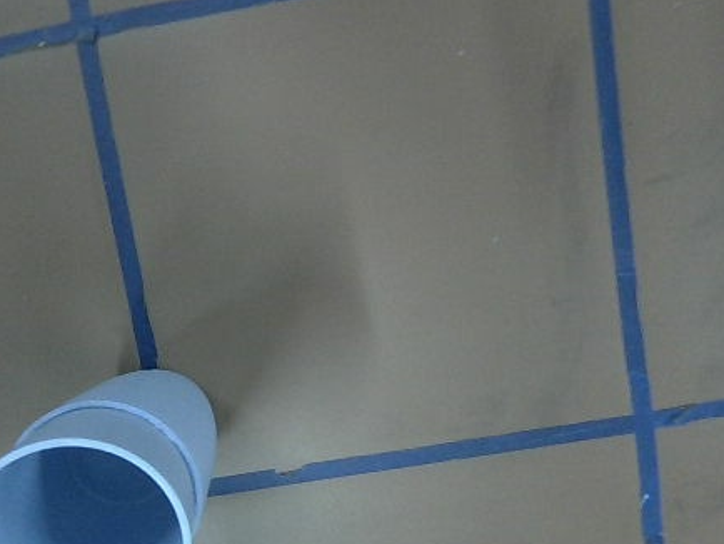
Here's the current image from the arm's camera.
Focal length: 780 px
Q: What's the z-distance of the surface at (82, 434) from the camera?
1) 13.9 centimetres
2) 7.4 centimetres
3) 26.2 centimetres
4) 3.9 centimetres
A: 3)
Q: What is the distance between the camera and the surface at (569, 302)?
1) 26.8 centimetres
2) 39.2 centimetres
A: 2)
Q: Camera-to-surface at (82, 167) range?
1) 38.3 centimetres
2) 65.5 centimetres
A: 1)
Q: What depth would a depth sensor at the camera report for the surface at (276, 84)?
1) 19.0 centimetres
2) 26.8 centimetres
3) 37.8 centimetres
A: 3)
